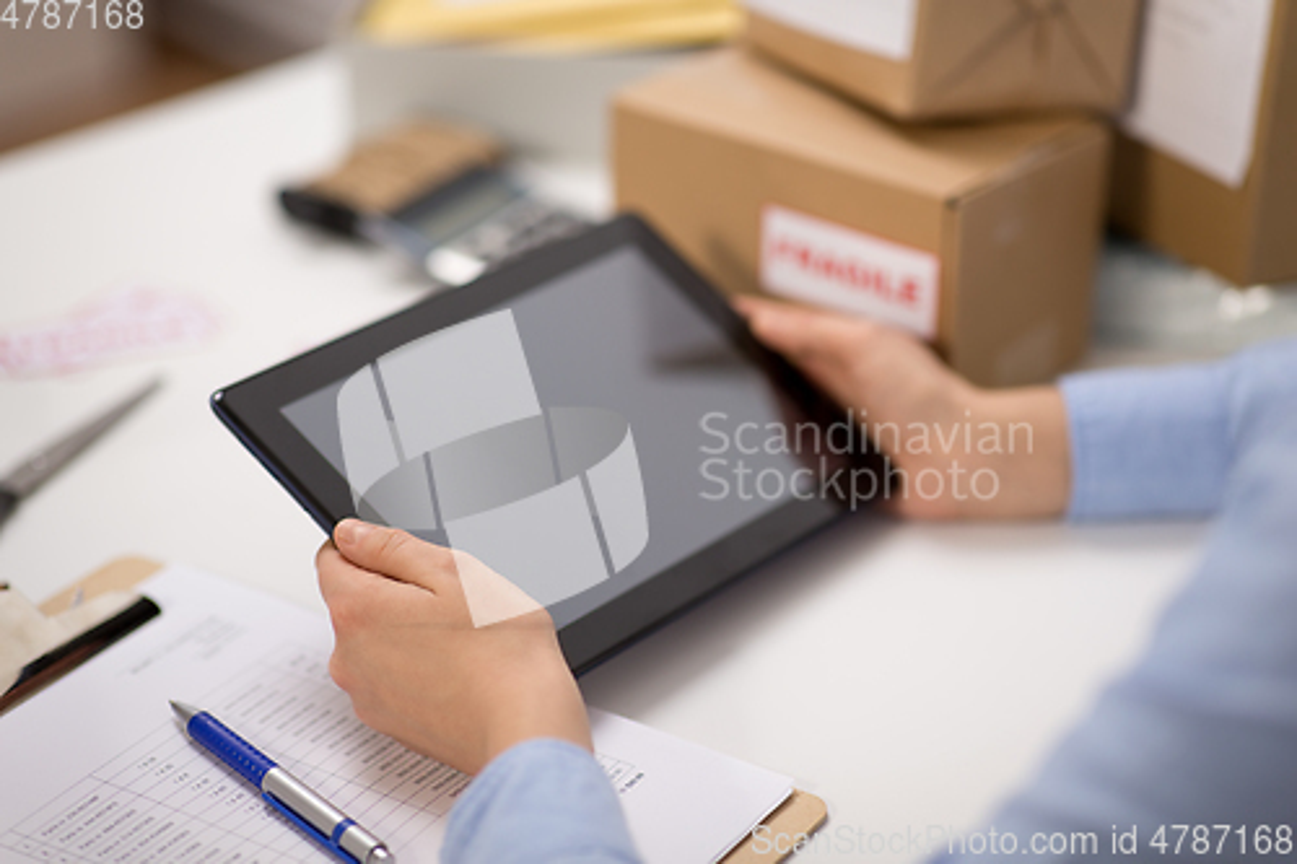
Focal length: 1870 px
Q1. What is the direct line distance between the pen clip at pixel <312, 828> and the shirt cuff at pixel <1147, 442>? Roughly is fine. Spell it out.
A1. Forty-one centimetres

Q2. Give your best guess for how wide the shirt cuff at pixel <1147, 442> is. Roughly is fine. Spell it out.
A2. Eight centimetres

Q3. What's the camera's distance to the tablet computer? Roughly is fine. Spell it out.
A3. Seventy-nine centimetres

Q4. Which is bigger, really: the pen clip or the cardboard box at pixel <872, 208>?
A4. The cardboard box

